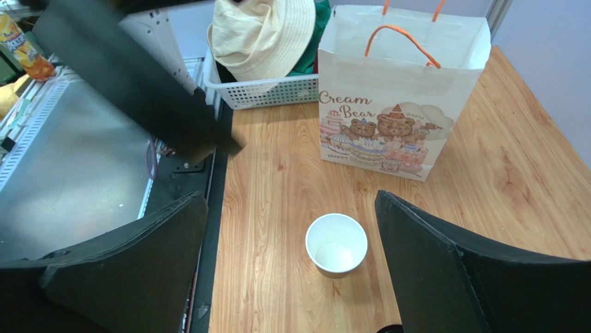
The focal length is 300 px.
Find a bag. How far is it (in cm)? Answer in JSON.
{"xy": [393, 97], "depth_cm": 42.6}
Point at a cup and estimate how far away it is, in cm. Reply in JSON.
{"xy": [335, 235], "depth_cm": 49.6}
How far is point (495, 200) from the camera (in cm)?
54.0
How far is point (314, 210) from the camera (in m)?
0.562
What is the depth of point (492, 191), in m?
0.550
